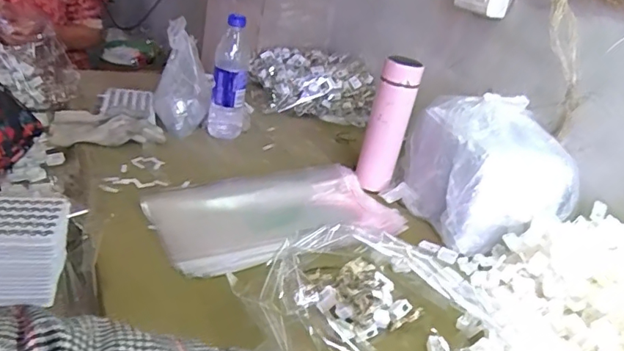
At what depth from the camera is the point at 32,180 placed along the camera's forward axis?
76.8 cm

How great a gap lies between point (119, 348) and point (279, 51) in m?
1.04

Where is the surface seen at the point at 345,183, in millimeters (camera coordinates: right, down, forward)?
(55, 13, 856)

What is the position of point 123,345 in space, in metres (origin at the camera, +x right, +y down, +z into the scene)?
(-0.117, 0.106, 0.321)

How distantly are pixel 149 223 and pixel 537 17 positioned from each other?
653mm

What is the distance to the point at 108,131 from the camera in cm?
84.9

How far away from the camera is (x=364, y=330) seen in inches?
22.15

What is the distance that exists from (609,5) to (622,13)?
0.81 inches

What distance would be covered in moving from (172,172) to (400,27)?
611 mm

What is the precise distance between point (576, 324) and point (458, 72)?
20.98 inches

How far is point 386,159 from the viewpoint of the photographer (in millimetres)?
880

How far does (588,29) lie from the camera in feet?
2.41

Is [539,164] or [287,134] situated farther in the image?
[287,134]

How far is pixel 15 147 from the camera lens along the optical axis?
2.431ft

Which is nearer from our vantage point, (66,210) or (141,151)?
(66,210)

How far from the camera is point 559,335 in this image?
0.60 metres

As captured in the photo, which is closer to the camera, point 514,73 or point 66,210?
point 66,210

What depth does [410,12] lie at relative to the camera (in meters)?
1.12

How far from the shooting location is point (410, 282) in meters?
0.69

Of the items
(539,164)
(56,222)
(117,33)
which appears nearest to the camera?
(56,222)

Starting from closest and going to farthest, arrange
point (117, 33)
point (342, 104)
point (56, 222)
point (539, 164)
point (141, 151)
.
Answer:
point (56, 222)
point (539, 164)
point (141, 151)
point (342, 104)
point (117, 33)

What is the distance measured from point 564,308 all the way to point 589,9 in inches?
16.34

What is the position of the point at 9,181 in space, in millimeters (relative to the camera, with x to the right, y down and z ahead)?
(-430, 9, 732)
